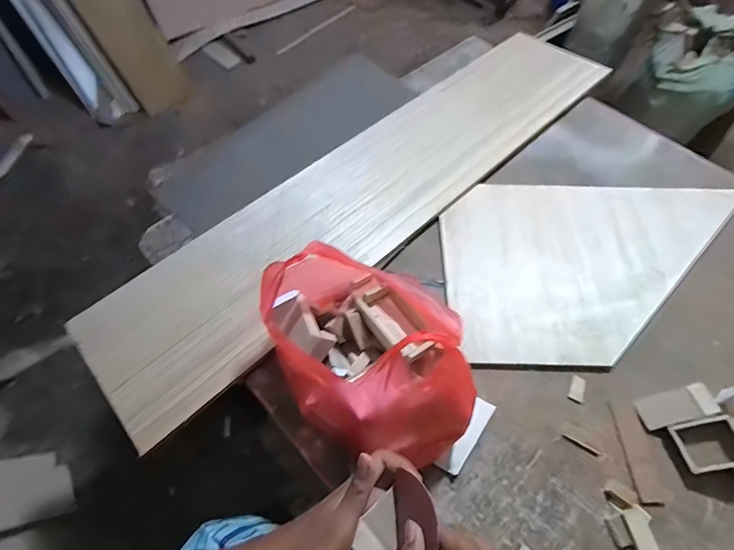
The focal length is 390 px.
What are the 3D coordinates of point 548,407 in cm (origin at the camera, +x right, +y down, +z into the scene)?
(32.7, 23.8, 69.4)

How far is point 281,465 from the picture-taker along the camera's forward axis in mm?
1427

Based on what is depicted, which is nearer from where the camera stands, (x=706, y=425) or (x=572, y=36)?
(x=706, y=425)

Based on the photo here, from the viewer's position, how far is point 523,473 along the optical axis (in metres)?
0.643

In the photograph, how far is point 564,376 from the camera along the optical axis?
714mm

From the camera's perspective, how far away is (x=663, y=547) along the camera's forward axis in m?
0.595

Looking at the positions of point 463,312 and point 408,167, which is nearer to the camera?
point 463,312

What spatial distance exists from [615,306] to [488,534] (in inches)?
19.41

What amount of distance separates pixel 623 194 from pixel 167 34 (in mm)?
2514

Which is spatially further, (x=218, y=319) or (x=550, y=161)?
(x=550, y=161)

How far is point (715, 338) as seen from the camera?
0.781 meters

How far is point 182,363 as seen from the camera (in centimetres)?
71.0

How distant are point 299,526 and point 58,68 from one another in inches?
88.42

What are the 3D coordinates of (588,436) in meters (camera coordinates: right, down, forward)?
(0.391, 0.286, 0.681)

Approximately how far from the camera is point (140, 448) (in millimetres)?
615

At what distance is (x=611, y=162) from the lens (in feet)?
3.383

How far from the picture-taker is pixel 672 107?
5.089 ft

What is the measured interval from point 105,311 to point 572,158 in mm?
1174

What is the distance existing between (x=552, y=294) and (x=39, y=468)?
163.7cm

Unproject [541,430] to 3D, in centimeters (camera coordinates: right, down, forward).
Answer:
(30.8, 27.4, 67.9)

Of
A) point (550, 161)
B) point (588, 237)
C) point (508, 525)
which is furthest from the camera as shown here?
point (550, 161)

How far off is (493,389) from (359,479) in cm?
44.8

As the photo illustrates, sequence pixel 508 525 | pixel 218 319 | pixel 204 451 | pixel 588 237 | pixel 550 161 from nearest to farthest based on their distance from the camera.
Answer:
pixel 508 525 → pixel 218 319 → pixel 588 237 → pixel 550 161 → pixel 204 451
